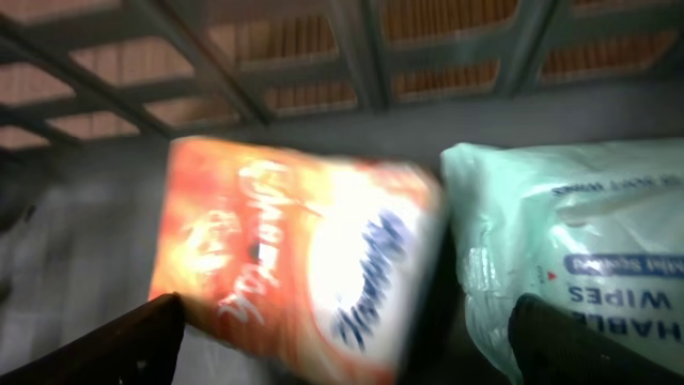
### The surface at (94, 358) further away than the surface at (455, 265)?
No

### Need depth of the surface at (145, 202) from the camera. Tell me briefly.
Around 0.129 metres.

### farther from camera: the surface at (249, 368) than the surface at (500, 174)?
Yes

### Measure how much further back the surface at (188, 123) is relative to the surface at (329, 190). Tell me briefly.
About 0.022 metres.

